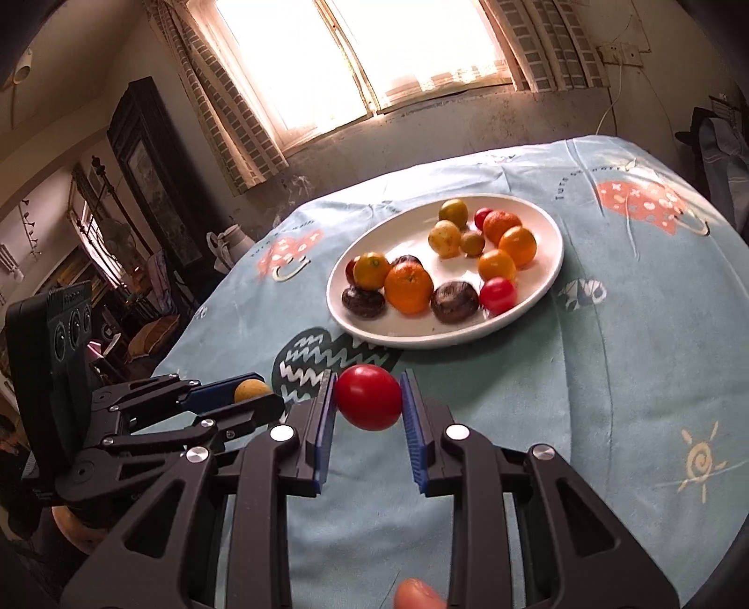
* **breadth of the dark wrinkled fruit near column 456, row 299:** 39 mm
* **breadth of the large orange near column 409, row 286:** 44 mm
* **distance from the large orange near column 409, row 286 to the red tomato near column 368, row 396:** 150 mm
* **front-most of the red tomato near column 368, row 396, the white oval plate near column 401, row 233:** the red tomato
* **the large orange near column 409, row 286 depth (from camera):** 247 mm
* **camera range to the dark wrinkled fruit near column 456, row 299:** 229 mm
